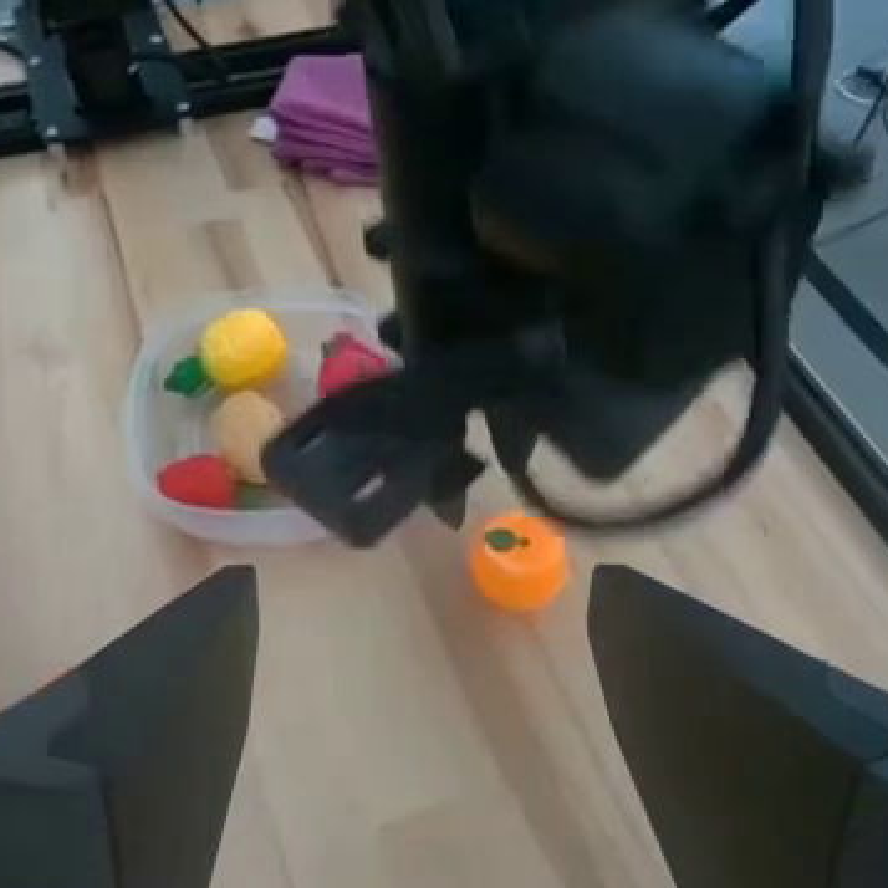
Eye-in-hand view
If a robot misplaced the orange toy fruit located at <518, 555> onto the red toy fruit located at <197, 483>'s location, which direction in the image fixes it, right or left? Right
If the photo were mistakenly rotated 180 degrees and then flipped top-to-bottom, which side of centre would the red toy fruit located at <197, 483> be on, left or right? Right
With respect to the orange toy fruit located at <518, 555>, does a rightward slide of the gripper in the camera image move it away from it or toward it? Toward it
